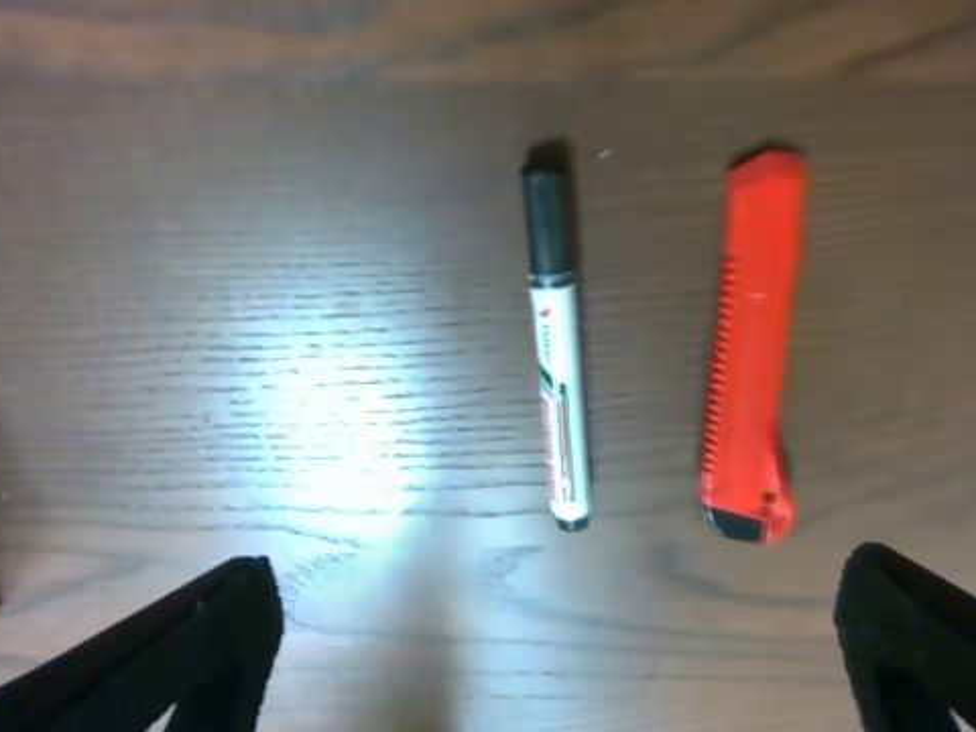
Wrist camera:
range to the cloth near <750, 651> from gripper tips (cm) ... Not in the image
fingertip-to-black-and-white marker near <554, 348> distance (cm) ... 13.6
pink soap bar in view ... No
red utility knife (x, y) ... <753, 348>
